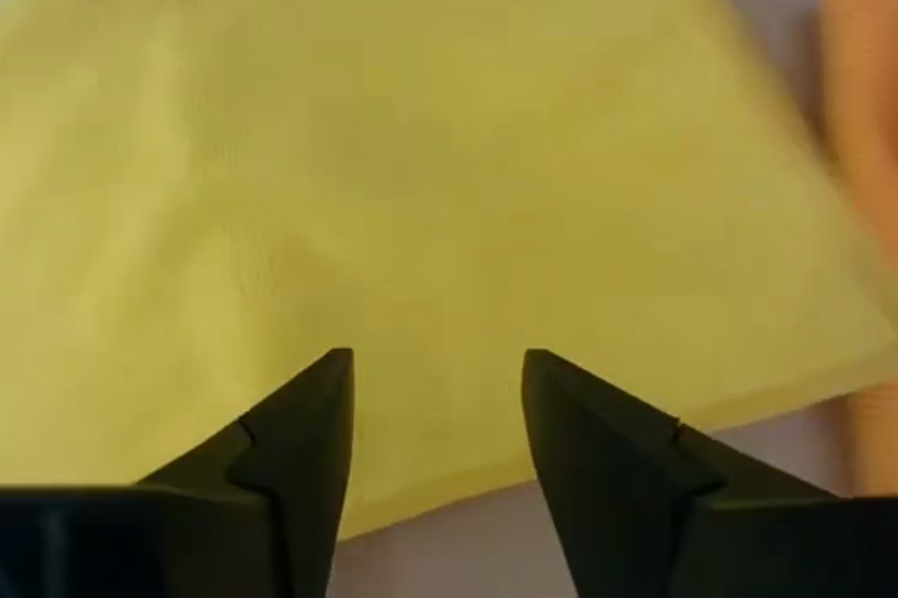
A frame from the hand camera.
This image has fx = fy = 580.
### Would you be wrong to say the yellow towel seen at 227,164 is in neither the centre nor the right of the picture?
no

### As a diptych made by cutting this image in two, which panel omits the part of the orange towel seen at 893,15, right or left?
left

